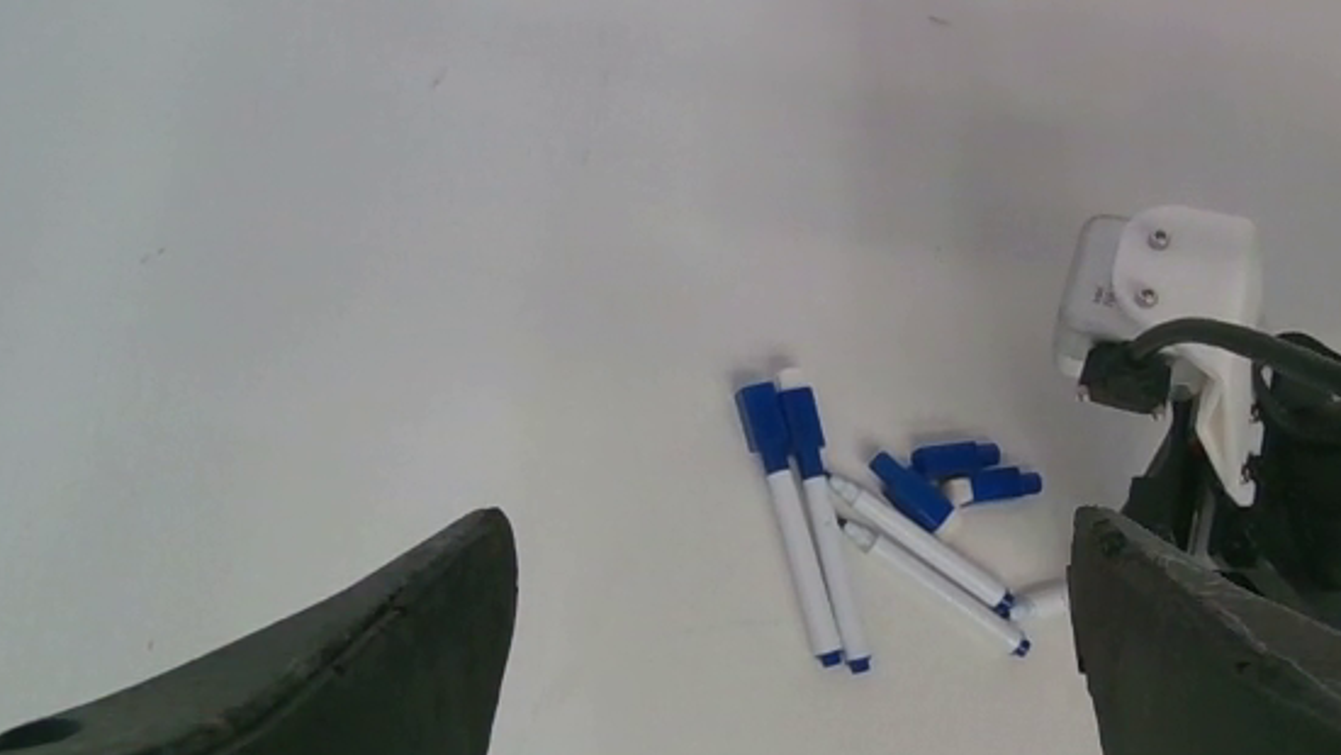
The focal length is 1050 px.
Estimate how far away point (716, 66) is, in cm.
43.2
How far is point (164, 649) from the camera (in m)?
0.313
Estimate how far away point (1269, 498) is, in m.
0.294
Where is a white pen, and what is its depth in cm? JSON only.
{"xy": [872, 512], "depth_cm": 38.8}
